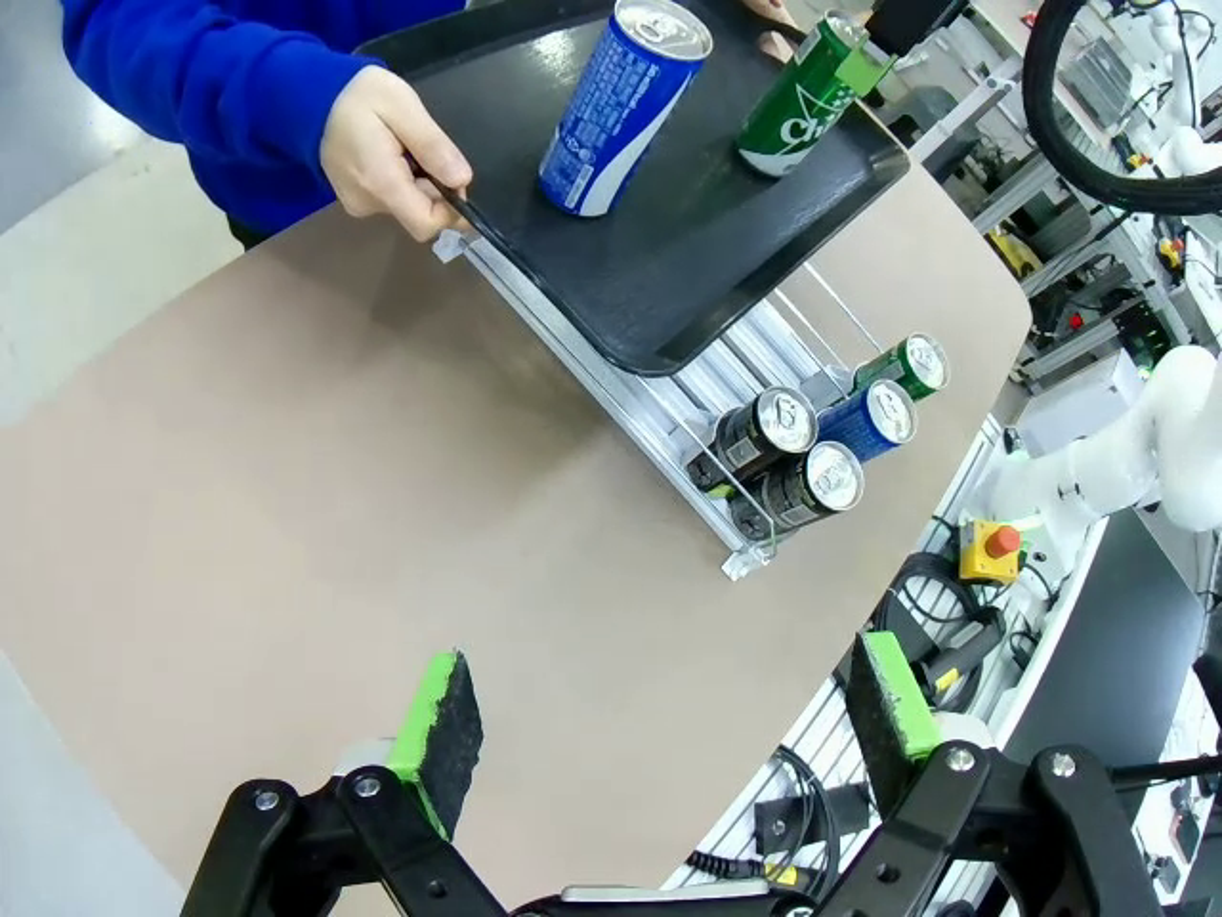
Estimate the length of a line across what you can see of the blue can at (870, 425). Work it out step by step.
Actual size ≈ 4.8 cm
Opposite edges: (852, 396), (885, 450)
Size in pixels = √((885 - 852)² + (450 - 396)²) = 63 px
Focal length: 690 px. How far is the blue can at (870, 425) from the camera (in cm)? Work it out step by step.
Depth = focal length × actual size / size in pixels = 690 × 4.8 / 63 = 52.6 cm
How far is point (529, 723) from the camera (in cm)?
47.4
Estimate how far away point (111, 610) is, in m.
0.388
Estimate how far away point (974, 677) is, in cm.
79.6
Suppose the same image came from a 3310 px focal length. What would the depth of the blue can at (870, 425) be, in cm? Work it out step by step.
Depth = focal length × actual size / size in pixels = 3310 × 4.8 / 63 = 252.2 cm
